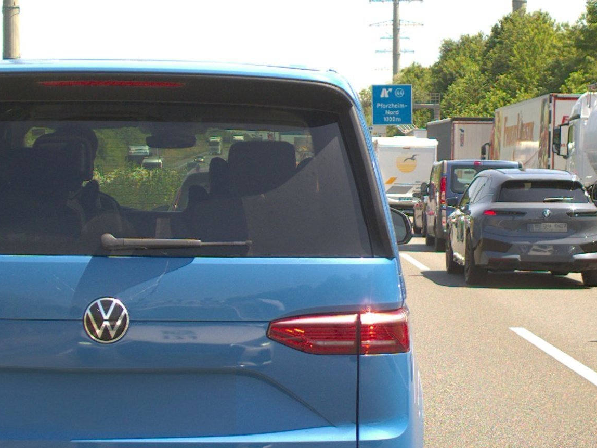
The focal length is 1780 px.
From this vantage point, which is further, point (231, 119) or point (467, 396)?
point (467, 396)

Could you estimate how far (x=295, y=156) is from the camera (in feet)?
16.8

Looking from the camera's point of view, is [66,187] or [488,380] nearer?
[66,187]

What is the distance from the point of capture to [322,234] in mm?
5112

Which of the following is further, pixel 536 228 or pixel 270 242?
pixel 536 228

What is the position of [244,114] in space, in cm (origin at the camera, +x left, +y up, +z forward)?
(15, 31, 510)

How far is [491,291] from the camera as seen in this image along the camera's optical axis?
2436 cm

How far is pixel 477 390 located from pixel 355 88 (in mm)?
7568

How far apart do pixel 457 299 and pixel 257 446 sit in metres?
17.4

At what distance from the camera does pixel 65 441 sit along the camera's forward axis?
197 inches

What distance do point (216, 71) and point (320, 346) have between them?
0.93 metres

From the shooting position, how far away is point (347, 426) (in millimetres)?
5056

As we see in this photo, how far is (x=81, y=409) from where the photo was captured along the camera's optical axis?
502cm

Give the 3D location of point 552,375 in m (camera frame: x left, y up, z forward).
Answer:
(-1.95, -1.16, 13.73)

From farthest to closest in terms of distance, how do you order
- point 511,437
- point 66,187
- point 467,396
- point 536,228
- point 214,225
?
point 536,228 > point 467,396 > point 511,437 > point 66,187 > point 214,225

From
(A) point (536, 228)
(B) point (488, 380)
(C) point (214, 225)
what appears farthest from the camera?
(A) point (536, 228)

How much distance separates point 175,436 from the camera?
5039 mm

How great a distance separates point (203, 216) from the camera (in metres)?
5.09

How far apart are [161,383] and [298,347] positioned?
0.40m

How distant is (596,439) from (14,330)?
248 inches

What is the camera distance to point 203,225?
505 cm

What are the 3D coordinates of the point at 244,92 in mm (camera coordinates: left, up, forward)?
(154, 366, 5015)

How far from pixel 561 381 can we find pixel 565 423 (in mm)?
2483
